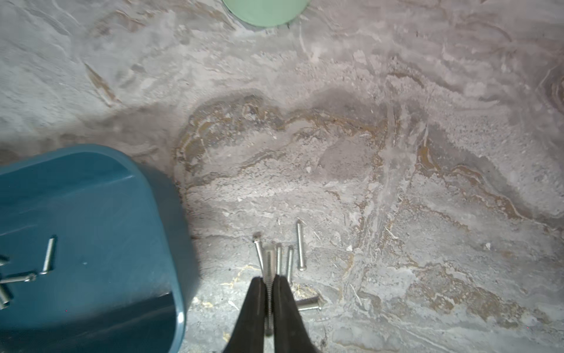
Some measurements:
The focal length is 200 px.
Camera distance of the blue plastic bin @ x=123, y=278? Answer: 20.3 cm.
